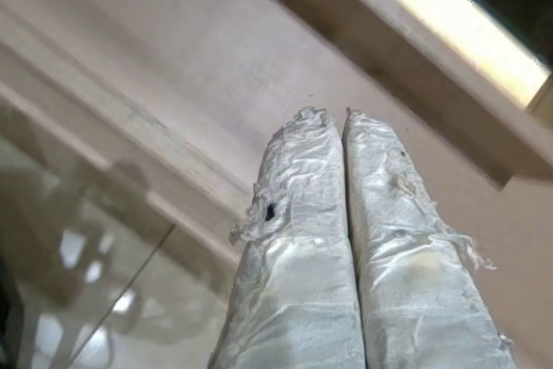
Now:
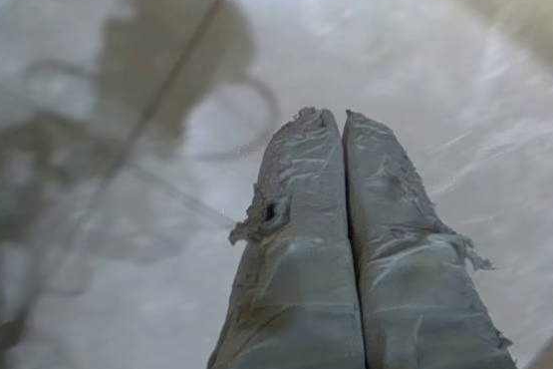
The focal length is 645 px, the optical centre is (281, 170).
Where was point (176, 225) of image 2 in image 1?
[198, 310]
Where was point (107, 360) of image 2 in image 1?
out of view
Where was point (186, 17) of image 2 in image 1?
hidden
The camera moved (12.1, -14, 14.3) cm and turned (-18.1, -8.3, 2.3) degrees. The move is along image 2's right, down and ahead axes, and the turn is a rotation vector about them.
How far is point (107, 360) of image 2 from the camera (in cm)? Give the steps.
Match in image 1: out of view, so can't triangulate
Depth by eye: about 71.2 cm
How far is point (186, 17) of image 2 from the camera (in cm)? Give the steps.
Match in image 1: hidden, so can't triangulate
Depth by eye: about 57.8 cm
